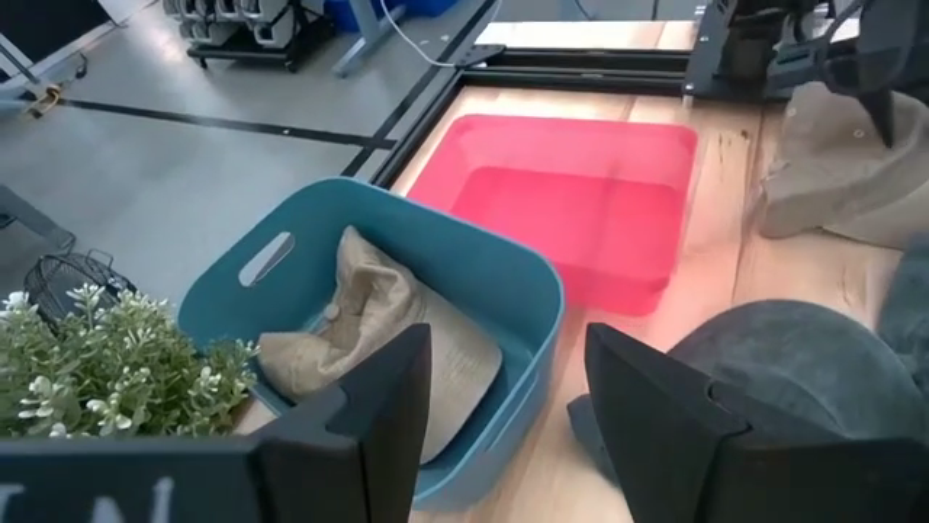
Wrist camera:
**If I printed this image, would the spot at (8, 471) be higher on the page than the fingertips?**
No

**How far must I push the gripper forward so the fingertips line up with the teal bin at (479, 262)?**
~25.4 centimeters

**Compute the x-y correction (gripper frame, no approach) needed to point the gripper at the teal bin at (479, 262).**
Left by 0.2 centimeters / down by 6.8 centimeters

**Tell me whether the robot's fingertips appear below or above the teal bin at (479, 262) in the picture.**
Below

